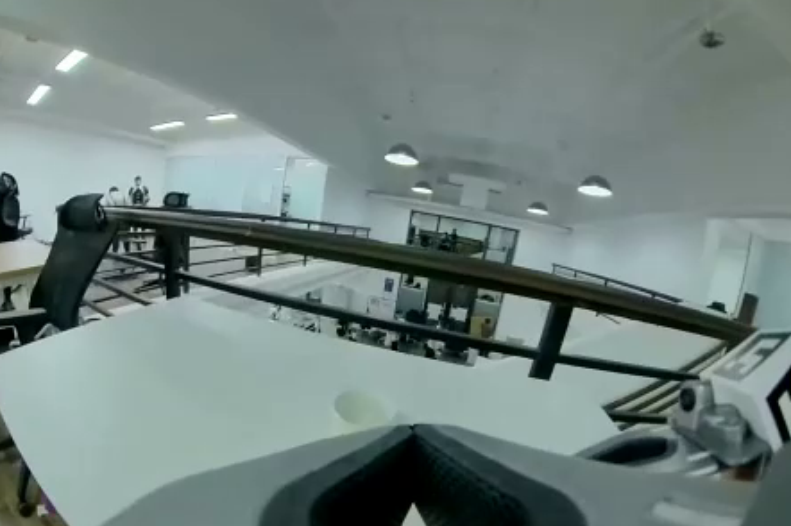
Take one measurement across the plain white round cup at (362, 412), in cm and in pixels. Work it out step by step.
Actual size ≈ 8.1 cm
Edge pixels: (333, 412), (394, 412)
Size in pixels = 394 - 333 = 61 px
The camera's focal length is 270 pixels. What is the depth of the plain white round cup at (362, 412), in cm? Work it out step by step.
Depth = focal length * actual size / size in pixels = 270 * 8.1 / 61 = 35.9 cm
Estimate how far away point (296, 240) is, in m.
0.762
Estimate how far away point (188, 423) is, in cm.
30.6
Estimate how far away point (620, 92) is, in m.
2.591
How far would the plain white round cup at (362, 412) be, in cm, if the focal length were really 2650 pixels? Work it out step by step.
Depth = focal length * actual size / size in pixels = 2650 * 8.1 / 61 = 351.9 cm
